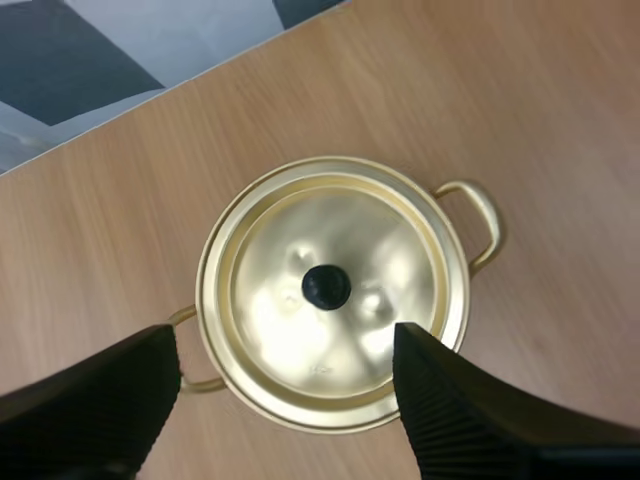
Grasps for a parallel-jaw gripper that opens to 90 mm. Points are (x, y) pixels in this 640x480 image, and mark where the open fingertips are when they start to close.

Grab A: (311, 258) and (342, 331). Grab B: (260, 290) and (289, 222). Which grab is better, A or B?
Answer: A

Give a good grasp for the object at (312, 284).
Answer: [[322, 327], [344, 253]]

